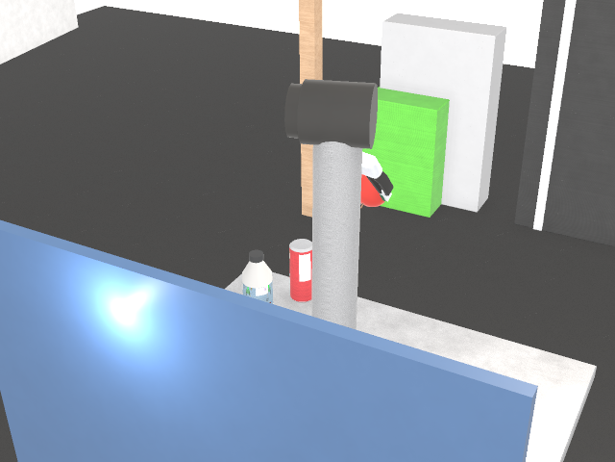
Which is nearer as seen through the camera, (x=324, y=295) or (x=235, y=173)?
(x=324, y=295)

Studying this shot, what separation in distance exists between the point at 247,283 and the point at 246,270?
0.025m

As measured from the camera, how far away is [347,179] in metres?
1.094

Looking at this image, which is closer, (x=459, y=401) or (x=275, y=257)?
(x=459, y=401)

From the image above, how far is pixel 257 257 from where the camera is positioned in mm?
1647

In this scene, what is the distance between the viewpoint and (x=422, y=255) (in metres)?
3.589

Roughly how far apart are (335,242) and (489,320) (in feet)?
7.091

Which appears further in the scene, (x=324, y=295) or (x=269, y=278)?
(x=269, y=278)

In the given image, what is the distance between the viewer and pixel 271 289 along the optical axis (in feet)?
5.541

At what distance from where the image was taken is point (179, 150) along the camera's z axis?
4.600 meters

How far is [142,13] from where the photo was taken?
7.173m

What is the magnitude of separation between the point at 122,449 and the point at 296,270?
63.6cm

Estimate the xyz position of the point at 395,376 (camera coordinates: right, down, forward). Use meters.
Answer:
(0.094, 0.156, 0.880)

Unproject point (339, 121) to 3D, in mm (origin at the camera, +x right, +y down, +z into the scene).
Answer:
(41, -139, 1046)

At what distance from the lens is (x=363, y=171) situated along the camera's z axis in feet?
4.658

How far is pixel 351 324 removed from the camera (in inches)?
47.26

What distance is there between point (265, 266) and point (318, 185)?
58.5 cm
